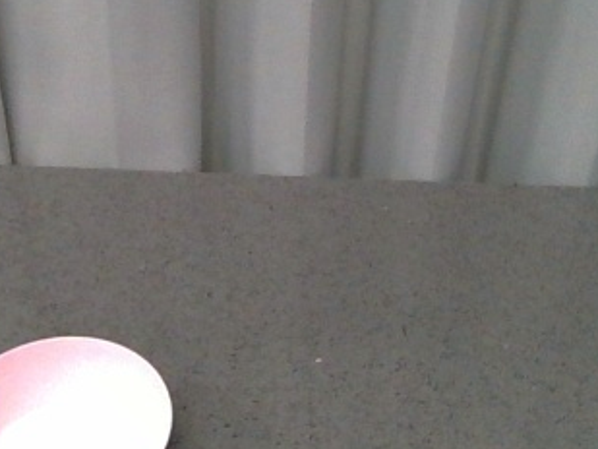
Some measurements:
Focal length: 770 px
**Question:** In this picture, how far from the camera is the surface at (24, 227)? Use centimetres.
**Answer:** around 60.8 centimetres

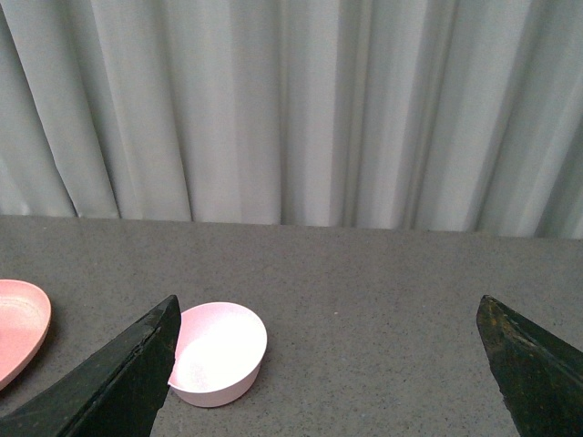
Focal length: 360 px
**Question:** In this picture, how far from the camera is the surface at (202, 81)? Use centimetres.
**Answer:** around 57.2 centimetres

